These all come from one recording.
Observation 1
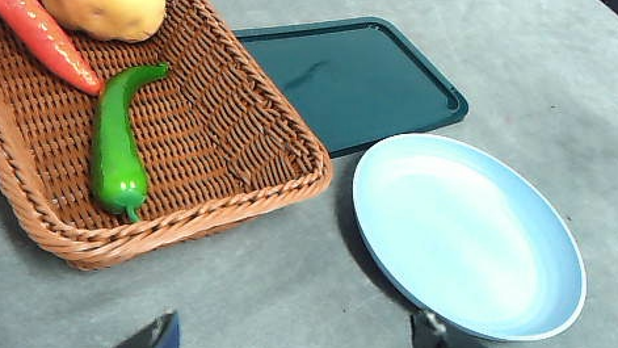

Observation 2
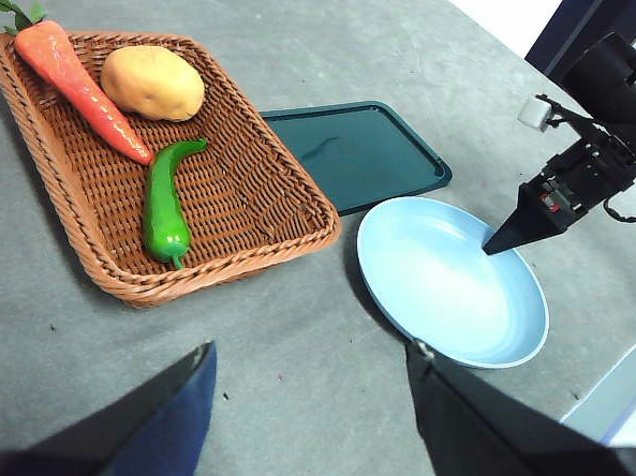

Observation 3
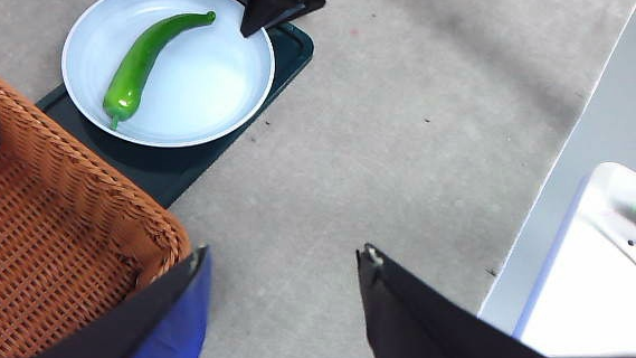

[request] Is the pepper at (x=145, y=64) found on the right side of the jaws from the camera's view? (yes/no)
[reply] No
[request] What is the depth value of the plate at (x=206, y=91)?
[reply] 510 mm
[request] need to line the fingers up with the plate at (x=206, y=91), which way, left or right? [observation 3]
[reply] Left
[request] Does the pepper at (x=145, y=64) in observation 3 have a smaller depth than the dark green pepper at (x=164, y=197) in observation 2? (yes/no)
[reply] No
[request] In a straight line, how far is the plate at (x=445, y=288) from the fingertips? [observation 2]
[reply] 369 mm
